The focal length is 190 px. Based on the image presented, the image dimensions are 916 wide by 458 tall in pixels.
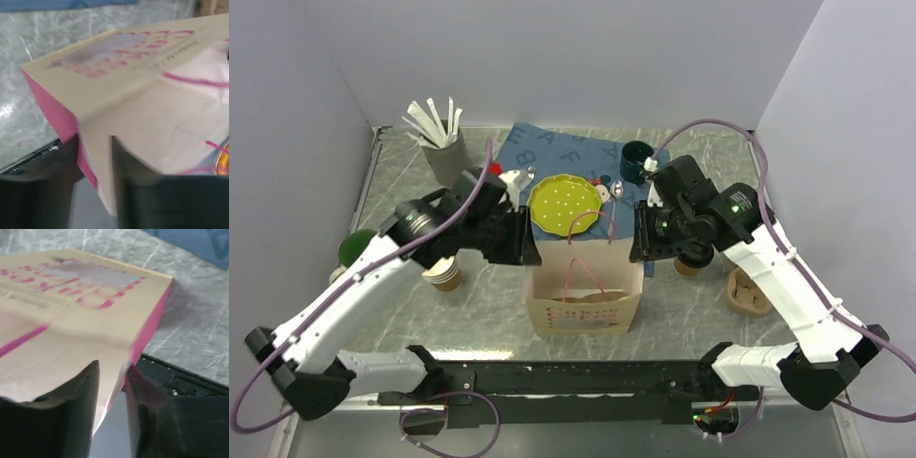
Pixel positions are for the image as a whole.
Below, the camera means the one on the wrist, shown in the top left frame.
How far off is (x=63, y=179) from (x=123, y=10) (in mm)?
410

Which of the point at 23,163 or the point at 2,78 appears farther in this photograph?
the point at 23,163

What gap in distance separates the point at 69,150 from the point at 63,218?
0.034m

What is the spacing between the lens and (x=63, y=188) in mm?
80

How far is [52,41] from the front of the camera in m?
0.343

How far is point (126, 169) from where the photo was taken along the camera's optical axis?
8.0cm

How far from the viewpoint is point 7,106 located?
33.2cm

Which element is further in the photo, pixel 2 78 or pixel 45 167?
pixel 2 78

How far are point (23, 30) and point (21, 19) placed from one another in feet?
0.057

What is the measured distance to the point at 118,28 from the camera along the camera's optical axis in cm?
39.7

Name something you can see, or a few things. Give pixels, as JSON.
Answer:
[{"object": "bag", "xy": [141, 105]}]

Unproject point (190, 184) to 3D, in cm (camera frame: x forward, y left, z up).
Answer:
(3.3, -1.3, -1.2)

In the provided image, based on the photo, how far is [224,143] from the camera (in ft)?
2.479

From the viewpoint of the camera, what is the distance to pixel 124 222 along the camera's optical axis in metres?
0.066

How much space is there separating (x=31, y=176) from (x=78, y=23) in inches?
14.09

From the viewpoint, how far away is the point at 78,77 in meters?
0.208

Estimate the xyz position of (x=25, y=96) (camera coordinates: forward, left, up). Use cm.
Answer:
(34.4, 17.0, 3.5)

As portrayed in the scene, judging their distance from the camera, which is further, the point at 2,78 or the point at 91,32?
the point at 91,32
